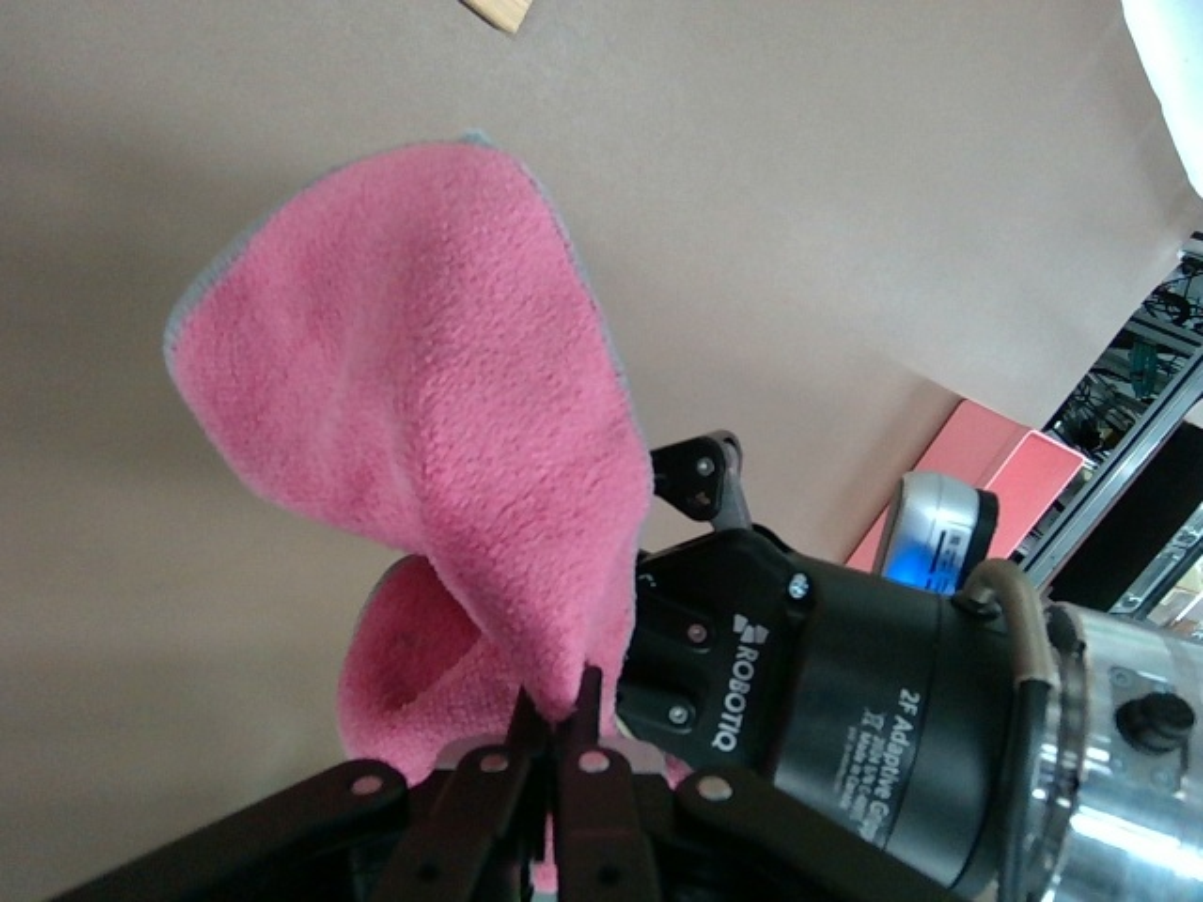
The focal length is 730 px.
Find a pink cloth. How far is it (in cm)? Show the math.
Location: (390, 356)
Edge pixels: (312, 184), (562, 717)
Span in the image = sqrt((562 - 312)^2 + (717 - 184)^2) = 589 px
Physical span ≈ 12.0 cm
Depth = focal length * physical span / span in the image = 730 * 12.0 / 589 = 14.9 cm
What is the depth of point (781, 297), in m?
0.689
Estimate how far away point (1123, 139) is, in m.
0.843
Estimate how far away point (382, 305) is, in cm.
14.0
